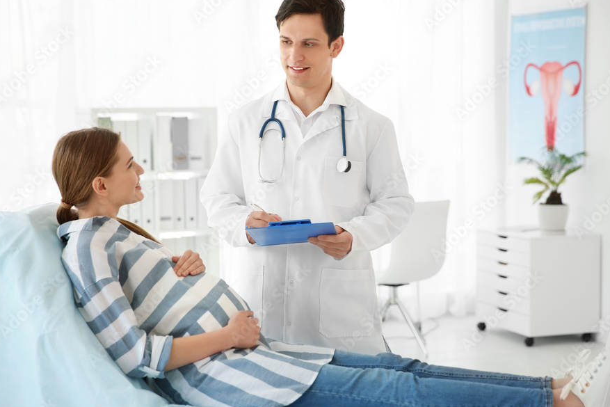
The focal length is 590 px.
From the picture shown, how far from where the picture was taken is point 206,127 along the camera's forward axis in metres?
3.38

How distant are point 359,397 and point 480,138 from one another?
3.33m

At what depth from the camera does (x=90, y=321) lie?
4.80 ft

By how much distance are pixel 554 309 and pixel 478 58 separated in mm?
1893

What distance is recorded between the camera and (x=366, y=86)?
13.6ft

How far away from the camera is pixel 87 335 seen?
4.66 ft

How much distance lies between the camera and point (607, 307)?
3.67 metres

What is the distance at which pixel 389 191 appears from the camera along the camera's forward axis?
1862 millimetres

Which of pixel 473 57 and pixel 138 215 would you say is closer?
pixel 138 215

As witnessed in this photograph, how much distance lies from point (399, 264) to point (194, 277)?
6.26 feet

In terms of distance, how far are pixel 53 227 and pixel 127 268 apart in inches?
10.1

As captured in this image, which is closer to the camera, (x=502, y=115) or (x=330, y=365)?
(x=330, y=365)

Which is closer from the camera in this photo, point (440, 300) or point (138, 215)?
point (138, 215)

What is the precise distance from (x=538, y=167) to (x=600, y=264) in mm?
699

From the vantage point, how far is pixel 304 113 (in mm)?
1907

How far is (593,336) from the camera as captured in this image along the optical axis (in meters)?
3.66

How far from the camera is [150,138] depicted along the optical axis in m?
3.28

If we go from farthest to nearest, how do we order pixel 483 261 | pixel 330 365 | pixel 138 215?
pixel 483 261 → pixel 138 215 → pixel 330 365

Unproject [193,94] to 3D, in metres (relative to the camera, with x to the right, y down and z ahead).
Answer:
(-0.70, -0.69, 3.73)

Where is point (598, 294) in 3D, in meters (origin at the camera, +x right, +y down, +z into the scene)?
(1.79, 0.55, 3.59)

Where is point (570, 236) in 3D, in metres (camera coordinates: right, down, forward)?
(1.61, 0.20, 3.57)

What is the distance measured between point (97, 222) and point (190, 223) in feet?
5.97

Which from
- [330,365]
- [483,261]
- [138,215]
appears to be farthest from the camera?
[483,261]
